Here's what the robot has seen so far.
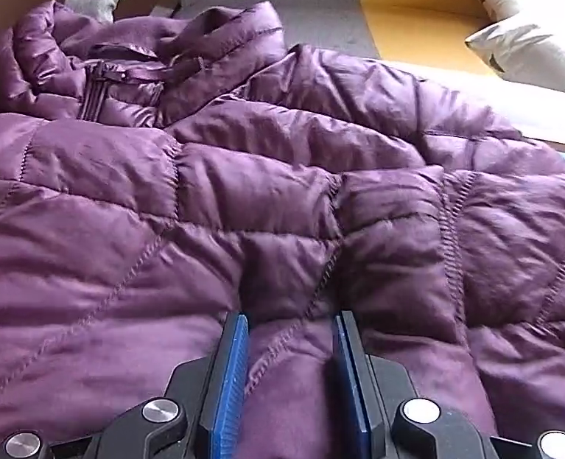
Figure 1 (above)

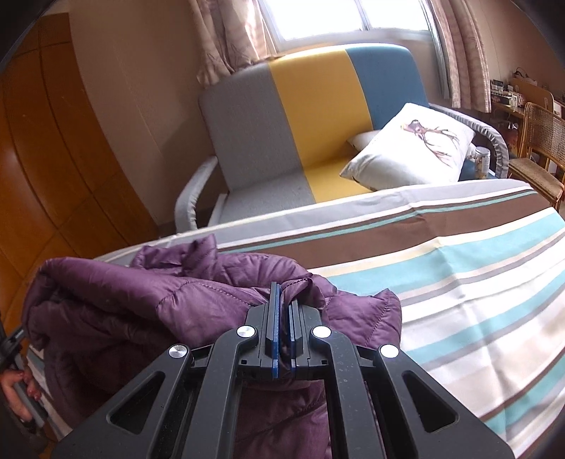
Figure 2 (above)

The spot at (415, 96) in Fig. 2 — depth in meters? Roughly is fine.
~0.75 m
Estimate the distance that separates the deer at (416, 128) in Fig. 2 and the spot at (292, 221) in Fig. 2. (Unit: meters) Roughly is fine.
~0.57 m
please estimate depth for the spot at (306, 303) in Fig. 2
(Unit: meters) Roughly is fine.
~0.11 m
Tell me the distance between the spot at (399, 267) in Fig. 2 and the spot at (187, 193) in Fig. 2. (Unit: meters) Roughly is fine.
~0.67 m
